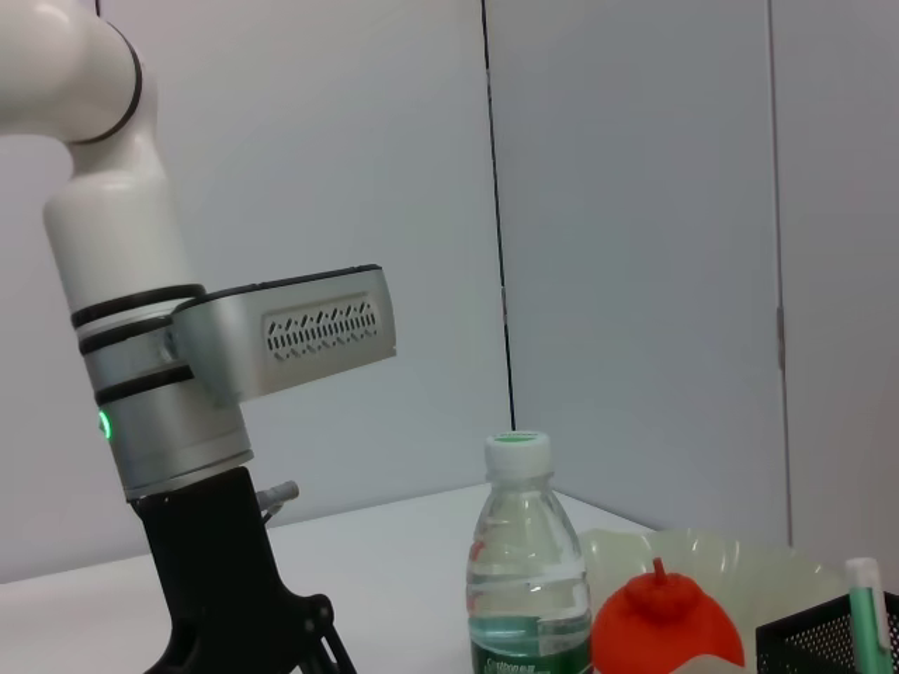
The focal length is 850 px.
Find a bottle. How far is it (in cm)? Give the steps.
Pixel: (523, 576)
Opposite edges: (469, 552), (582, 552)
Size in pixels = 582 − 469 = 113 px
Physical size ≈ 5.4 cm
Depth = focal length × physical size / size in pixels = 850 × 5.4 / 113 = 40.6 cm
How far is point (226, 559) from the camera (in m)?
0.37
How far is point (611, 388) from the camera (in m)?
0.84
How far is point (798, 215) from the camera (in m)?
0.62
